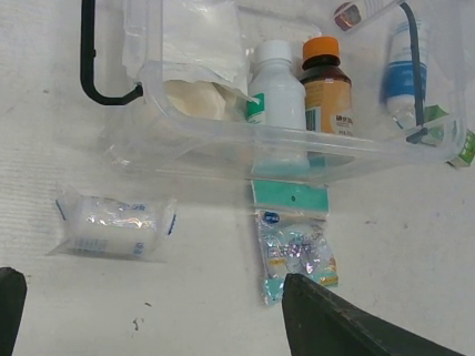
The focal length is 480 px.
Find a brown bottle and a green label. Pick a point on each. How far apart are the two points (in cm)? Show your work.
Brown bottle: pixel (327, 84), depth ≈ 36.9 cm
Green label: pixel (256, 104), depth ≈ 35.8 cm
Difference across the image ≈ 6.0 cm
Depth difference = 36.9 - 35.8 = 1.1 cm
Straight-line distance = sqrt(difference across the image^2 + depth difference^2) = sqrt(6.0^2 + 1.1^2) = 6.1 cm
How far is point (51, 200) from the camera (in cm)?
32.9
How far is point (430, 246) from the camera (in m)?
0.448
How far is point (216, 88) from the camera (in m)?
0.332
